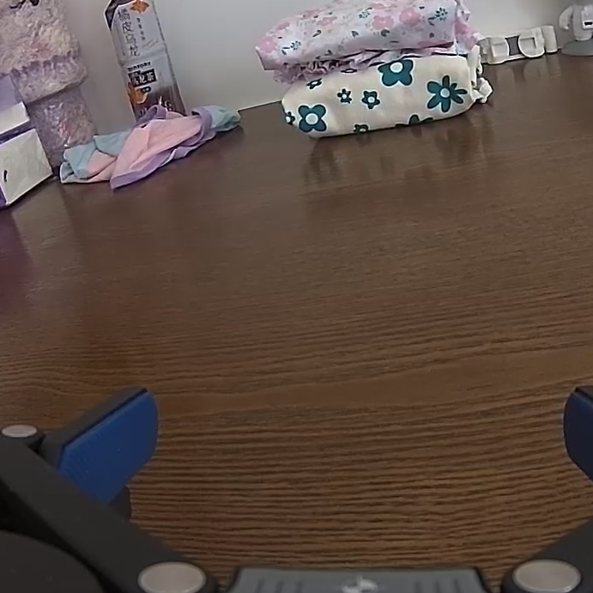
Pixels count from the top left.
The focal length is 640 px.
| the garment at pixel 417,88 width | 5.2 centimeters. |
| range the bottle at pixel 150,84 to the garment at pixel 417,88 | 38.4 centimeters. |
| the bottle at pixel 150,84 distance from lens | 73.7 centimeters. |
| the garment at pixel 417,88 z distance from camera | 50.9 centimeters. |
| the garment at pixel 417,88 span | 16.7 centimeters. |
